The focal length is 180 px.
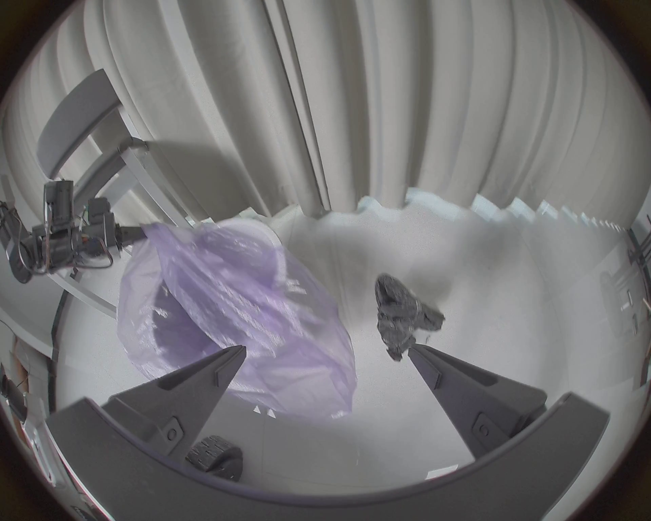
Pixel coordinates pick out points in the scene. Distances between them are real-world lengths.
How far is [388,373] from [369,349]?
0.062m

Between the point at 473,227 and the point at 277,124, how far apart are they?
62.5 cm

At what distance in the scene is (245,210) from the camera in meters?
0.657

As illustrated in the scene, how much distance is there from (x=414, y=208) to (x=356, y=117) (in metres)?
0.338

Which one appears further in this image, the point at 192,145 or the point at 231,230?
the point at 192,145

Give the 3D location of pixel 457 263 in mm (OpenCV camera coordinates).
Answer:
(352, 6, 397)

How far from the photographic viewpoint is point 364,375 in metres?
0.307

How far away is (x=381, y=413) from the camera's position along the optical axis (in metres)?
0.259

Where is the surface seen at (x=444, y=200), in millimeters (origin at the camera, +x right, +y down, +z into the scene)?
(384, -196, 480)

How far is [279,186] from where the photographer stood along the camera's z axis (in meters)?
0.528

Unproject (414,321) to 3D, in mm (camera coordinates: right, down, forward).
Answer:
(131, 88, 231)

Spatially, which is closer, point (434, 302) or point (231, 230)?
point (231, 230)

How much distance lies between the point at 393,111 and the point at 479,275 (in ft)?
1.476

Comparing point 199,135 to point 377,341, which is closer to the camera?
point 377,341

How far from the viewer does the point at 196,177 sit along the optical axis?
1.488 ft

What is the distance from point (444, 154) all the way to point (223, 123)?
57.3 centimetres

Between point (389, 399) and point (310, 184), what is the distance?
0.537m

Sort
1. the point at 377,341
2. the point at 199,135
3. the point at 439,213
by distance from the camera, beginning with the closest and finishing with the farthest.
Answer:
the point at 377,341 → the point at 199,135 → the point at 439,213

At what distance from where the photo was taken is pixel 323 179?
1.476 ft

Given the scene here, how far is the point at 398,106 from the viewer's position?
0.279 meters

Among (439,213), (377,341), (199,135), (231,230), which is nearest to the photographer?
(231,230)

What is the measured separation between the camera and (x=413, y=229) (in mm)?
484

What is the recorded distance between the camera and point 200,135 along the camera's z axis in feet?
1.243
